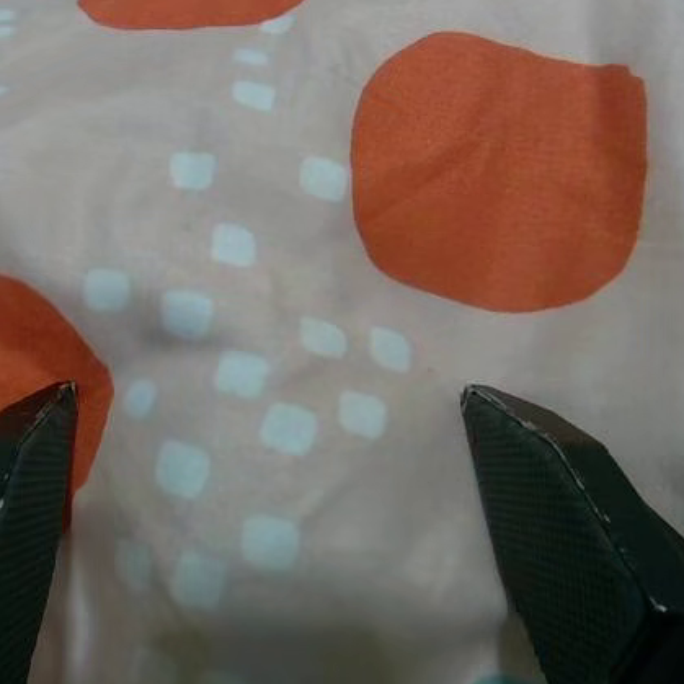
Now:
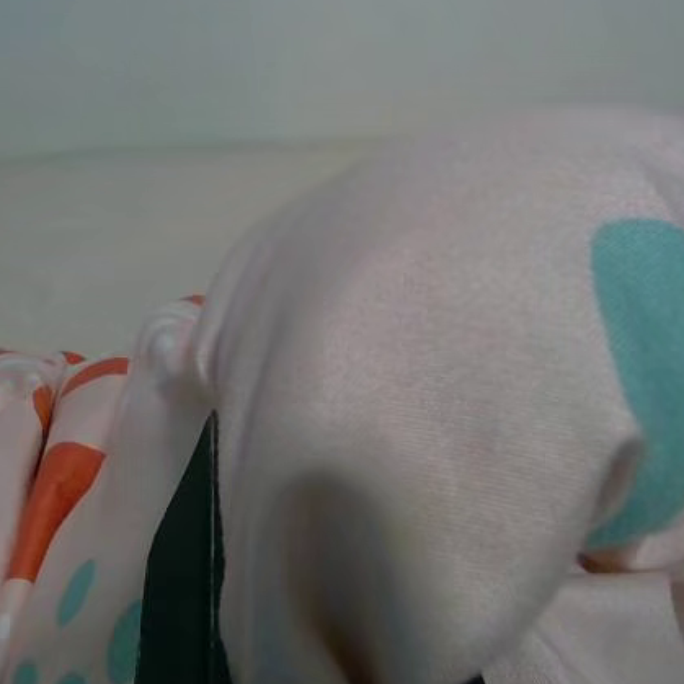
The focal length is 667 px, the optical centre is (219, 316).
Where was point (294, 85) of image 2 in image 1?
out of view
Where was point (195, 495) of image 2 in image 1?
on the gripper
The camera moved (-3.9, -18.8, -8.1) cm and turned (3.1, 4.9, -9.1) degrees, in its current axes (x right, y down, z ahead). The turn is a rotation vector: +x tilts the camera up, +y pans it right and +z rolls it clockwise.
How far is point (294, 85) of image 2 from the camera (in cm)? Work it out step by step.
In image 1: out of view, so can't triangulate
Depth ~ 83.5 cm
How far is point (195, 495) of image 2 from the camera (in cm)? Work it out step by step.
In image 1: it moves with the camera, so can't triangulate
Depth ~ 7.8 cm
